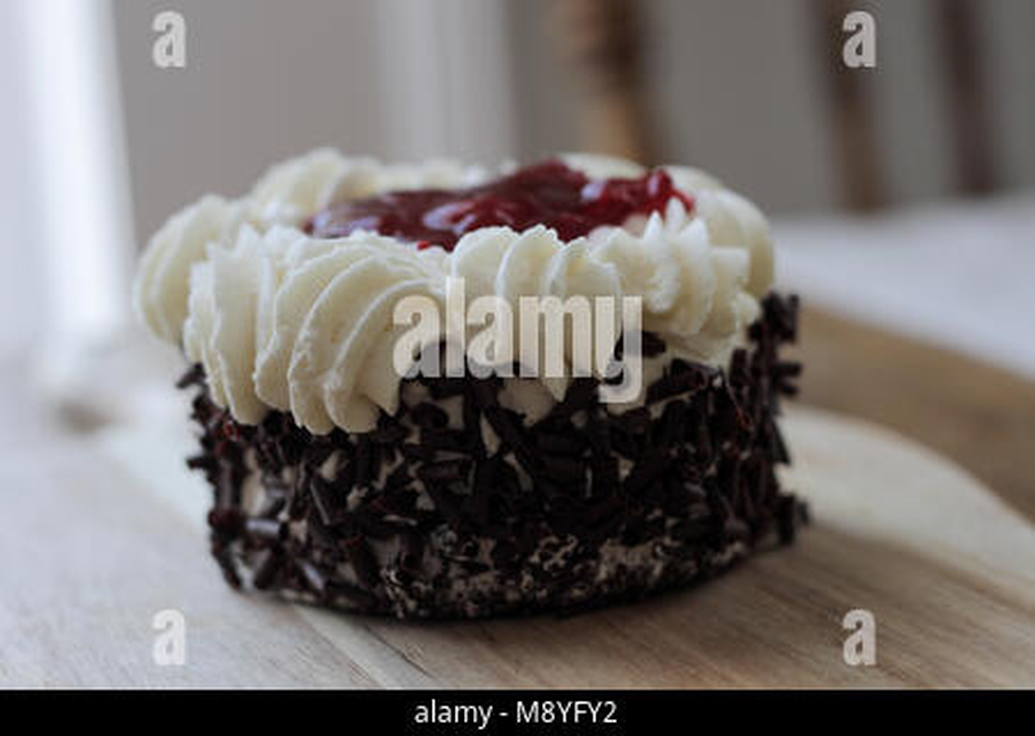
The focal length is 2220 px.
- the red cherry filling length estimate: 65 mm
- real length of the cake: 102 mm
- dist the red cherry filling at (504, 208) to the cake at (479, 435): 46 mm
